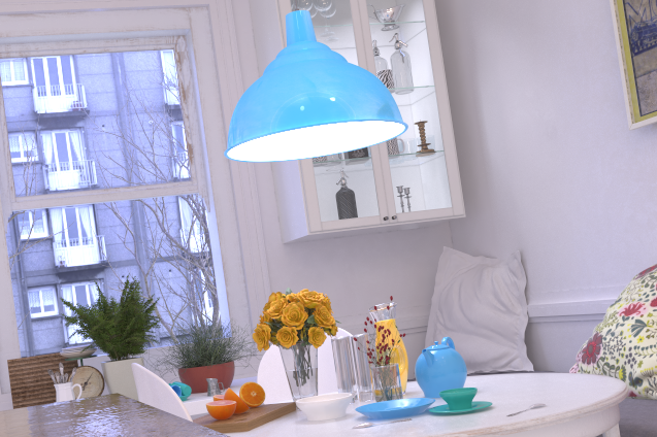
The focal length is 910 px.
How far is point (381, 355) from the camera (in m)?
2.366
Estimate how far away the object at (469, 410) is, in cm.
214.3
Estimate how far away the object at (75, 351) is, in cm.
390.8
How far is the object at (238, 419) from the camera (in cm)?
249.0
